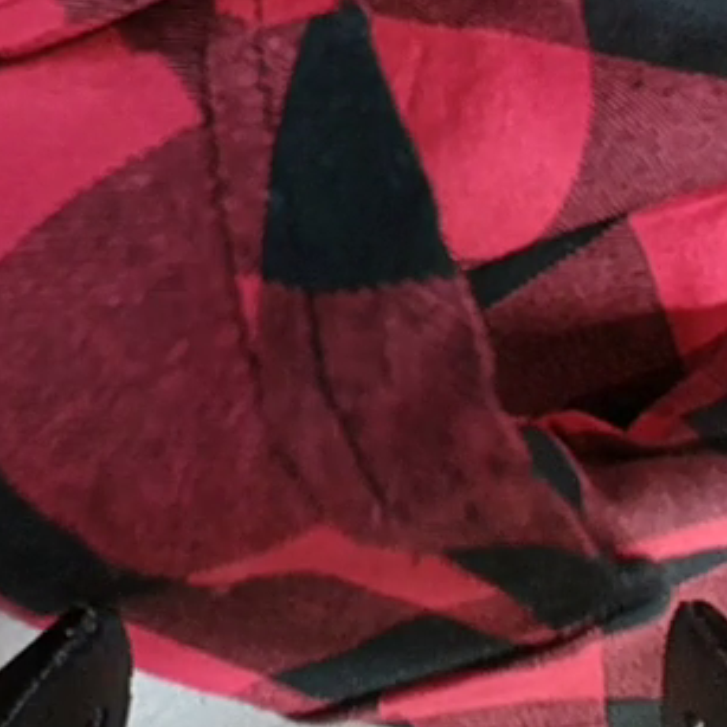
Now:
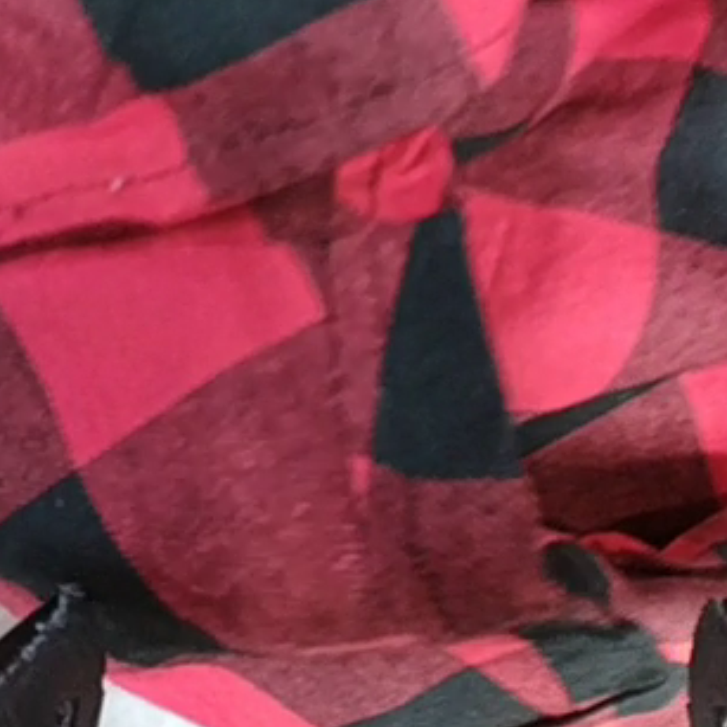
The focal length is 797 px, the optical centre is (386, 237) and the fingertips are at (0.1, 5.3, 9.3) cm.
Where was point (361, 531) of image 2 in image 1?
[254, 370]
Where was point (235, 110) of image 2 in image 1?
out of view
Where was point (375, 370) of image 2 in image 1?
[264, 171]
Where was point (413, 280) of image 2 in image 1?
[305, 74]
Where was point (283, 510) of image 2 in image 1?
[157, 356]
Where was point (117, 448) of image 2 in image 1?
out of view
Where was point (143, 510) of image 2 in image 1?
out of view
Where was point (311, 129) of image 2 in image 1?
out of view
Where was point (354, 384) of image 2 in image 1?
[238, 190]
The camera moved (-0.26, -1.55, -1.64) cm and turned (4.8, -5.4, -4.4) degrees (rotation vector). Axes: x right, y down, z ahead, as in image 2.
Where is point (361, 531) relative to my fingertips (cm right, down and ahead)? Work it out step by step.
Match in image 1: (254, 370)
Lens distortion: too large to triangulate
Depth by eye ≈ 7.9 cm
Right of the camera ≈ -0.3 cm
Down from the camera ≈ 3.1 cm
From the fingertips = (right, down, depth) - fingertips = (-0.3, 3.1, 7.9) - (0.1, 5.3, 9.3) = (-0.4, -2.2, -1.4) cm
Between the fingers? no
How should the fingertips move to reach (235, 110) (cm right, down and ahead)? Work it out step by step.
Match in image 1: out of view, so can't triangulate
Depth by eye ≈ 10.3 cm
Right of the camera = (x - centre x) · depth / focal length = (235 - 386) · 10.3 / 797 = -2.0 cm
Down from the camera = (y - centre y) · depth / focal length = (110 - 237) · 10.3 / 797 = -1.6 cm
From the fingertips = (right, down, depth) - fingertips = (-2.0, -1.6, 10.3) - (0.1, 5.3, 9.3) = (-2.1, -6.9, 1.0) cm
Between the fingers? no
